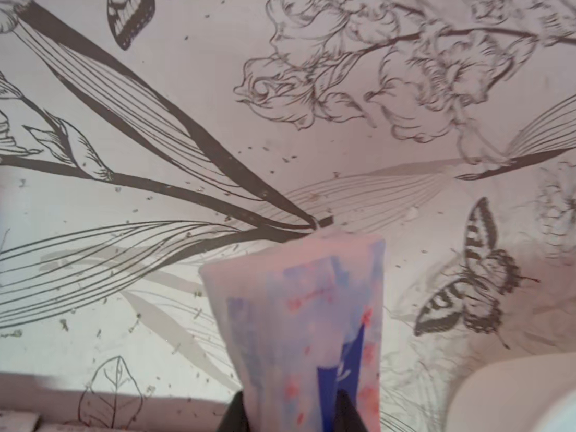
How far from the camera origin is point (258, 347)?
8.0cm

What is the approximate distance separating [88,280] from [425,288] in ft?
0.616

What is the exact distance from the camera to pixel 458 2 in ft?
0.742

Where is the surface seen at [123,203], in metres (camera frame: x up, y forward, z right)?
(0.006, 0.183, -0.086)

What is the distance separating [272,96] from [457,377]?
194mm

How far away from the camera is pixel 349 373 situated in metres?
0.089

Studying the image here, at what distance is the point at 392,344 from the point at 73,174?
0.196 metres

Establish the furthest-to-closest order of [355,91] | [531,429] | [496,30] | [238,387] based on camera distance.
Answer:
[496,30], [355,91], [238,387], [531,429]

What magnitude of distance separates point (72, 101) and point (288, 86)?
11.5cm

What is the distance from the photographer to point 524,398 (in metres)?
0.174

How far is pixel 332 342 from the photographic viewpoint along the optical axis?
3.41 inches

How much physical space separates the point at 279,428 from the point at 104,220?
144mm

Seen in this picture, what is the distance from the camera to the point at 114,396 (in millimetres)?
177

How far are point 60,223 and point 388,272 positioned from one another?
18.0 centimetres

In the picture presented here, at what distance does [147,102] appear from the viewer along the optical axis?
0.188 metres

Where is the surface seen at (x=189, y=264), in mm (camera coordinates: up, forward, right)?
(-24, 188, -53)

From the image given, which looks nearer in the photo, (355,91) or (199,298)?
(199,298)

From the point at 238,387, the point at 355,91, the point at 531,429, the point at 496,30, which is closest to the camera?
the point at 531,429

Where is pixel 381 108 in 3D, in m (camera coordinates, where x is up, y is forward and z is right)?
(0.061, 0.213, 0.057)

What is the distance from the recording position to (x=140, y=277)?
0.599 ft

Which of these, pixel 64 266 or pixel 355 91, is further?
pixel 355 91

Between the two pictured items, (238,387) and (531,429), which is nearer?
(531,429)

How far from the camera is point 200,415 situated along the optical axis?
18.4 cm
